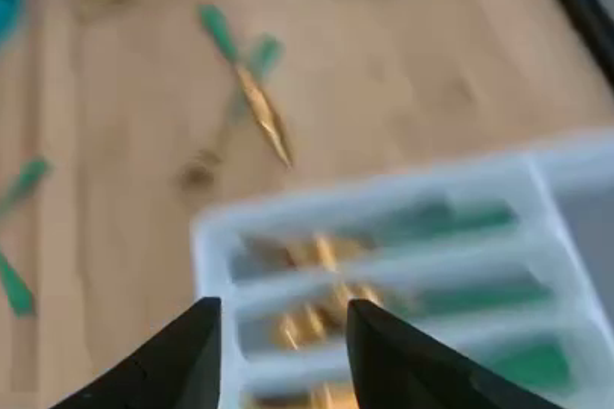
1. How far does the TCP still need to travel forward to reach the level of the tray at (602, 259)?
23.8 centimetres
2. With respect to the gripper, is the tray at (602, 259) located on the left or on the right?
right
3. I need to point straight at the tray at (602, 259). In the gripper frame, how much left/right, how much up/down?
right by 26.0 centimetres, then down by 9.2 centimetres
